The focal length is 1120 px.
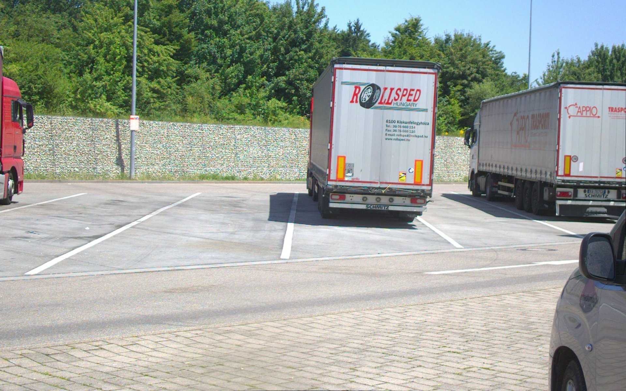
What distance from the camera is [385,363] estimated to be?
322 inches

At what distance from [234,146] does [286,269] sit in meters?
35.8

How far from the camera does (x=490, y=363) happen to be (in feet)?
26.8

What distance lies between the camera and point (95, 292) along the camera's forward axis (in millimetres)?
13425

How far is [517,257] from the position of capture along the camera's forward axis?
20.2m

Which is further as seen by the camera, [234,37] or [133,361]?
[234,37]

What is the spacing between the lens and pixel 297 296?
514 inches

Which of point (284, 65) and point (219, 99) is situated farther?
point (284, 65)

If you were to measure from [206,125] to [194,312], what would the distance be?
40.5m

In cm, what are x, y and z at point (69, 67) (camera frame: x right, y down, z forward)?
(-1047, -537, 4857)

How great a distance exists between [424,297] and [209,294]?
2.56 m

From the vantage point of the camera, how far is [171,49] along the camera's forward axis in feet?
177

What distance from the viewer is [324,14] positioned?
61.8m

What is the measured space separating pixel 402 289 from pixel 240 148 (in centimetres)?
3932

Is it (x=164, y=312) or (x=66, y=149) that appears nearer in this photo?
(x=164, y=312)

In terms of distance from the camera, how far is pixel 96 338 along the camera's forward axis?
9.64m

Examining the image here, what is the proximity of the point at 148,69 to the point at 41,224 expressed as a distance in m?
30.3

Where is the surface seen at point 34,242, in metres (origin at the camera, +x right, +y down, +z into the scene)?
(-4.91, 0.89, 19.86)

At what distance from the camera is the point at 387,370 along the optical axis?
25.8 ft

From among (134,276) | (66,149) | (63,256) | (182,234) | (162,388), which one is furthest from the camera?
(66,149)

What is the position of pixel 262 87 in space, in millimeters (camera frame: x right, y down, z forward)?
(-2459, -5281, 57219)

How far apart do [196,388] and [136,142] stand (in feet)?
139

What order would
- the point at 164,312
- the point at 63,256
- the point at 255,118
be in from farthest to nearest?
the point at 255,118 > the point at 63,256 > the point at 164,312
